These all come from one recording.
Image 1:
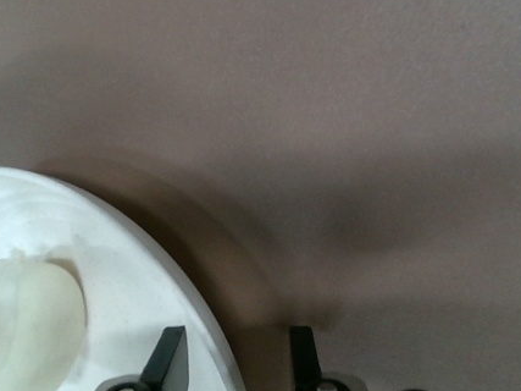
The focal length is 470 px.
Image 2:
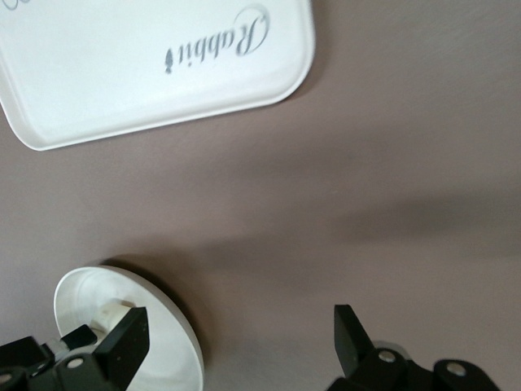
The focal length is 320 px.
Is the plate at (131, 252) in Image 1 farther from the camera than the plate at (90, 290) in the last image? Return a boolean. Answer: False
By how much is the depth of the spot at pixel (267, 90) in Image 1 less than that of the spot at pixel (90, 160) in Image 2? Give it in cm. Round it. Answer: 15 cm.
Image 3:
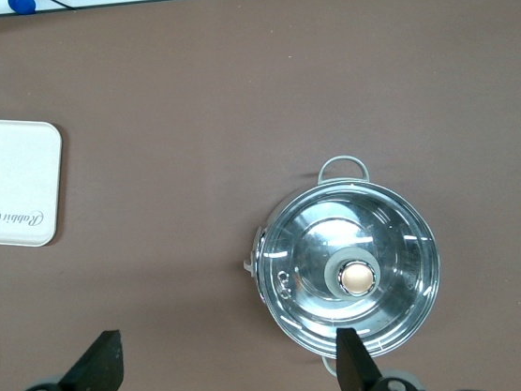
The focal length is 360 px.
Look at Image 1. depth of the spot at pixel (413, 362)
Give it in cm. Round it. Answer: 15 cm.
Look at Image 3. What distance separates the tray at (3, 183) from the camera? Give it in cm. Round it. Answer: 64 cm.
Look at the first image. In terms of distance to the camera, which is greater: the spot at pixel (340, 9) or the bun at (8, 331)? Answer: The bun at (8, 331).
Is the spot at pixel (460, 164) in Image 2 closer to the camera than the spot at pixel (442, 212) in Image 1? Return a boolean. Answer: False
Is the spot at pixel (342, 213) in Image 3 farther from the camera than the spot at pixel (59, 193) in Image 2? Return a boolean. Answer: True
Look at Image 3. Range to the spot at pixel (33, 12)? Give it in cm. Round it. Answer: 66 cm.
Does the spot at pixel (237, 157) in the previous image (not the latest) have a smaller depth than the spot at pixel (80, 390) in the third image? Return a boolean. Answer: False
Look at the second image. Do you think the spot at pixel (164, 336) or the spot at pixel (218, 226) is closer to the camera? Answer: The spot at pixel (218, 226).
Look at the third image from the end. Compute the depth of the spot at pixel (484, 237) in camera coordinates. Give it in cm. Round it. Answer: 13 cm.
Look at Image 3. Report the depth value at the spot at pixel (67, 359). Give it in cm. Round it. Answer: 63 cm.
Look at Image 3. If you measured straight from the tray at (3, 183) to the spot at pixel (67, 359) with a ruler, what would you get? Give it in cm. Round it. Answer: 34 cm.
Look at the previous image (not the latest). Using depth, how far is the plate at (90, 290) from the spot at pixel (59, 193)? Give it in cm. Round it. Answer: 11 cm.
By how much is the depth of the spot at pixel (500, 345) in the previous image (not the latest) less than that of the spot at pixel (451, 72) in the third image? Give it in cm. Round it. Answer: 42 cm.
